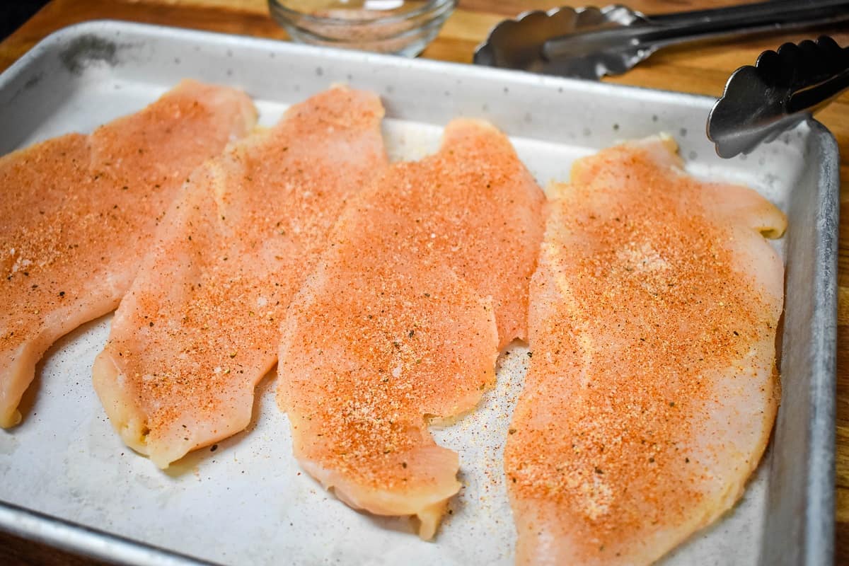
How wide is the seasoned chicken cutlet located at (410, 323), for grasping purposes? (Unit: millimeters) A rough figure will do. Write numbers in words.
Answer: eighty-five millimetres
From the camera, how far is the seasoned chicken cutlet located at (410, 323)? (Unit: millimeters) A rough figure will do. Write numbers in words.
Answer: four hundred seventy-four millimetres
